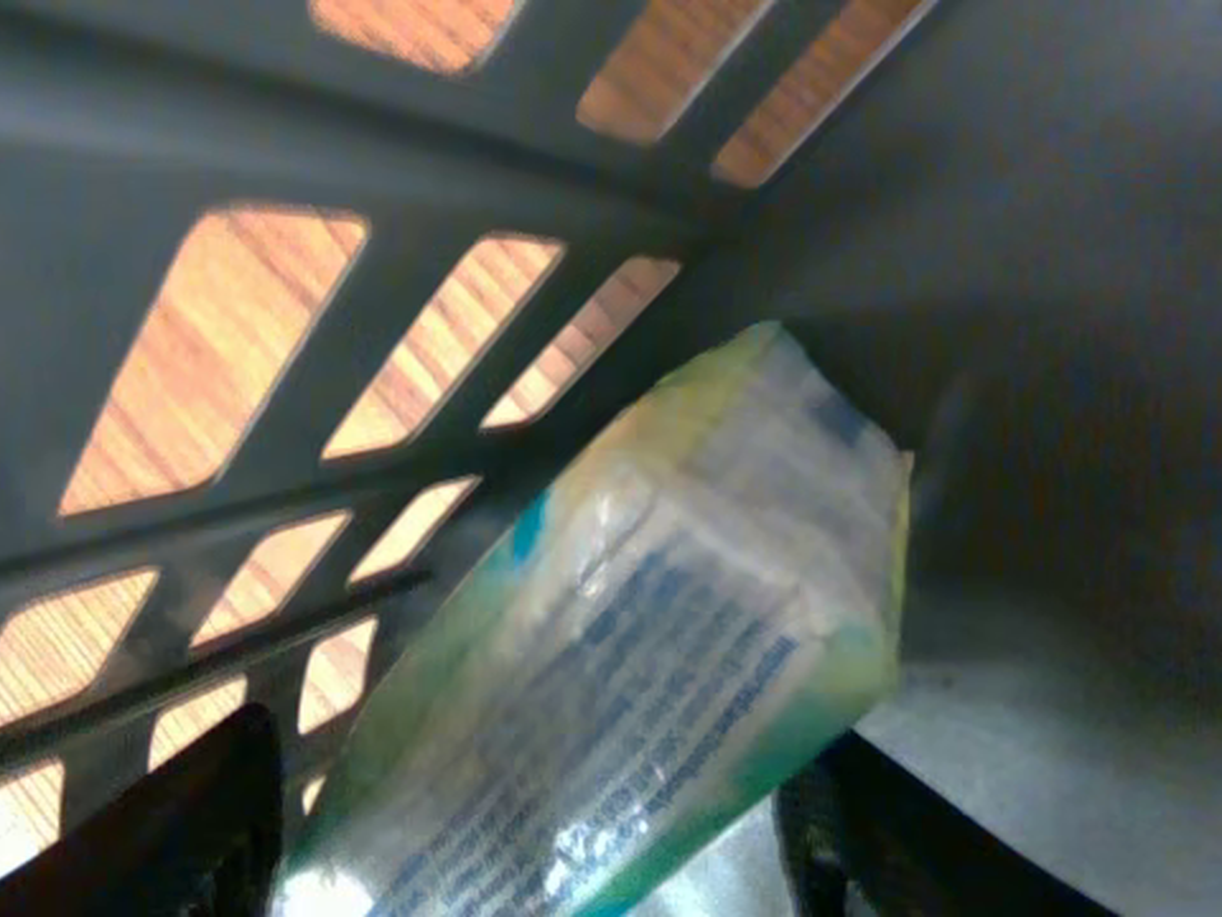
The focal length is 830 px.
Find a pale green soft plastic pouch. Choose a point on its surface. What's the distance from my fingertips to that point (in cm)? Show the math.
Where the fingertips would meet: at (512, 753), depth ~ 9.5 cm
Pale green soft plastic pouch: at (653, 653), depth ~ 6.0 cm
Forward = object depth - fingertip depth = 6.0 - 9.5 = -3.5 cm
Right of the fingertips ~ 1.1 cm
Down from the fingertips ~ -2.0 cm
Total distance = sqrt(forward**2 + right**2 + down**2) = sqrt((-3.5)**2 + 1.1**2 + (-2.0)**2) = 4.2 cm
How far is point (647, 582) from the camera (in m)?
0.060
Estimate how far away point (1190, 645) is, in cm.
8.8
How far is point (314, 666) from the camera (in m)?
0.115
